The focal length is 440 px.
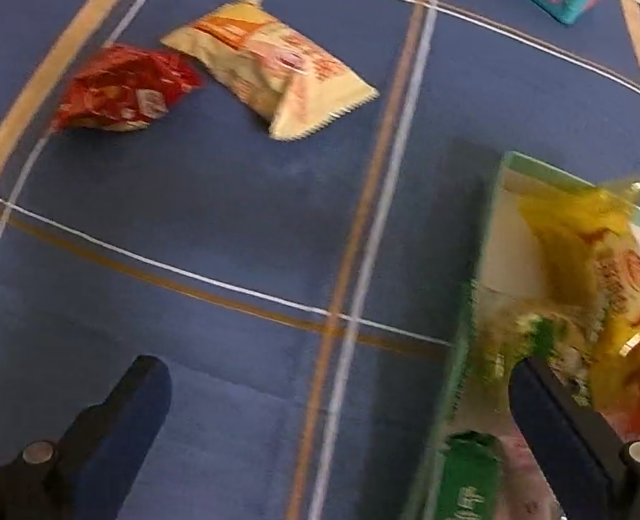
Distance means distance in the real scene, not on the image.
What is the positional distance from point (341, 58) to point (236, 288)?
5.93 inches

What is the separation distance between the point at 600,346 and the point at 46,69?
14.08 inches

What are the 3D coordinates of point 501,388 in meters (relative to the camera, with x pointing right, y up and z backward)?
(0.075, -0.054, -0.170)

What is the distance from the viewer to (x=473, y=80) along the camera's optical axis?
0.825 ft

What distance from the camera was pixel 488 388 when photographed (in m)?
0.173

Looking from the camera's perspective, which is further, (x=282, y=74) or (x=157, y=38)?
(x=157, y=38)

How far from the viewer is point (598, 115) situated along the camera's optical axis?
25.5 centimetres

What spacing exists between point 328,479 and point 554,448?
125 millimetres

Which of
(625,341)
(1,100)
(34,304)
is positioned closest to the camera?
(625,341)

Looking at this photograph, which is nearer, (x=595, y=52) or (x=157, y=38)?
(x=157, y=38)

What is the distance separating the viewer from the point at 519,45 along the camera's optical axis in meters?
0.267

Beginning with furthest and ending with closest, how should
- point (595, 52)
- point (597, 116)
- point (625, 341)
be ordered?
point (595, 52) > point (597, 116) > point (625, 341)

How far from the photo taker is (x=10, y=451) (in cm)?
16.9

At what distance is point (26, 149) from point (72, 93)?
67mm

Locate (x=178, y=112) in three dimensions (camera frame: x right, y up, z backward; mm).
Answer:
(-80, 82, -230)

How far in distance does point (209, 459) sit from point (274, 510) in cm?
3.7

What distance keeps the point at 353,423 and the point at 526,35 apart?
0.941 feet

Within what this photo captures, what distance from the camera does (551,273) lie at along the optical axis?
20.4 cm

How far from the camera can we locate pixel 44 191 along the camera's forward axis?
8.29 inches

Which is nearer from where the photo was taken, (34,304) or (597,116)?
(34,304)

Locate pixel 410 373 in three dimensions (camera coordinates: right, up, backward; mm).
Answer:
(41, -53, -199)

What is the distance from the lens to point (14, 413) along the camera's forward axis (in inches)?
6.91

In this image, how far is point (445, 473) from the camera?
0.147 metres
